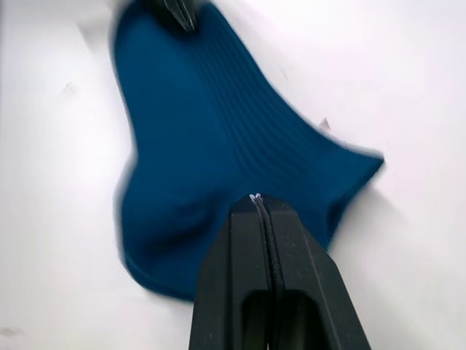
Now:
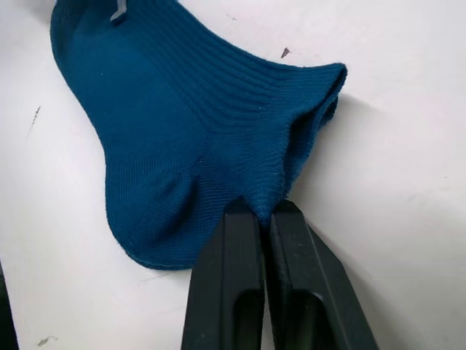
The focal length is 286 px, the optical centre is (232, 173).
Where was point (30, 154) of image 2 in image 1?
[56, 129]
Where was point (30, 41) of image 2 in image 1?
[89, 21]
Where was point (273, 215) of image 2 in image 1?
on the gripper
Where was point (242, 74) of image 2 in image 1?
[289, 134]
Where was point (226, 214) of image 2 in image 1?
on the gripper
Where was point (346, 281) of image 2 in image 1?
on the gripper
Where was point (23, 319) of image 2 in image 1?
out of view
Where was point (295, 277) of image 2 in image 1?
on the gripper
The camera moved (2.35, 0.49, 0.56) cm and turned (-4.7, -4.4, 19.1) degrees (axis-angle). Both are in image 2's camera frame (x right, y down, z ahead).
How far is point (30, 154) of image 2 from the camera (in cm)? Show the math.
Same point in image 1: (56, 129)
Lens distortion: small
Corrected for the turn = (56, 129) rotated by (4.7, 4.4, -19.1) degrees = (75, 162)
Shift in x = 75 - 30 = 45 px
Pixels from centre = 75 - 232 = -157 px
Depth = (focal length * move right - pixels from centre * move ahead) / shift = (286 * 2.35 - (-157) * 0.56) / 45 = (672.1 - (-87.92)) / 45 = 760.02 / 45 = 16.9 cm
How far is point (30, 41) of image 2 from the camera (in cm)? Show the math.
Same point in image 1: (89, 21)
Lens distortion: small
Corrected for the turn = (89, 21) rotated by (4.7, 4.4, -19.1) degrees = (65, 50)
Shift in x = 65 - 30 = 35 px
Pixels from centre = 65 - 232 = -167 px
Depth = (focal length * move right - pixels from centre * move ahead) / shift = (286 * 2.35 - (-167) * 0.56) / 35 = (672.1 - (-93.52)) / 35 = 765.62 / 35 = 21.9 cm
